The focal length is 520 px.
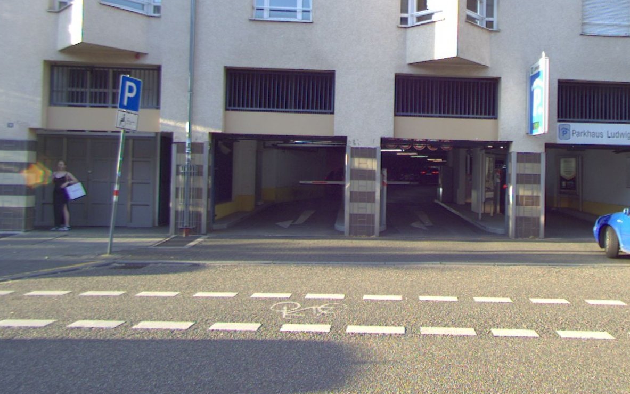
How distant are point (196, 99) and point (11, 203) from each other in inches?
183

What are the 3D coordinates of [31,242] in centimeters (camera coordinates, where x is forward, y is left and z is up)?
(1133, 549, -82)

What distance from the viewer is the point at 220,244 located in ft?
36.1

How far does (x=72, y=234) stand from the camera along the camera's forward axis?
12231mm

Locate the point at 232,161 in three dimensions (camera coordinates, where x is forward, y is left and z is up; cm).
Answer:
(1689, 252, 110)

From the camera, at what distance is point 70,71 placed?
15.0 meters

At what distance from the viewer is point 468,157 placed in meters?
17.3

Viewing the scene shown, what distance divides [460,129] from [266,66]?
4872 mm

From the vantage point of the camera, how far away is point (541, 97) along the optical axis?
1092cm

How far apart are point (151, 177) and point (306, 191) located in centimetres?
1213

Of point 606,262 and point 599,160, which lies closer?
point 606,262

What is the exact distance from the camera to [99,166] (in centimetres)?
1427

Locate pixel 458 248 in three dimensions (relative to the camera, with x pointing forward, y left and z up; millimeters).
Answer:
(10474, -2932, -1010)

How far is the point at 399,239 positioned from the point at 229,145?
24.2 feet

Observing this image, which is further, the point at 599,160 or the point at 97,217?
the point at 599,160

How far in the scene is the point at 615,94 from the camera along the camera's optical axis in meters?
12.1

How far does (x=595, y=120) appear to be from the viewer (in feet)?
39.7

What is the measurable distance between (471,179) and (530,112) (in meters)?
5.70

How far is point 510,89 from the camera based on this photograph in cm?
1200

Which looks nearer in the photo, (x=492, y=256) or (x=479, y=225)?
(x=492, y=256)

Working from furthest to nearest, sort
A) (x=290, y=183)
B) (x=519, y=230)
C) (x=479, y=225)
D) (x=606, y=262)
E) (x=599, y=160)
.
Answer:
(x=290, y=183)
(x=599, y=160)
(x=479, y=225)
(x=519, y=230)
(x=606, y=262)

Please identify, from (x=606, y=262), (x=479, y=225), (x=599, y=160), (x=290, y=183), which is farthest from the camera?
(x=290, y=183)

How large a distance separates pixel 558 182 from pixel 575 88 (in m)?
6.60
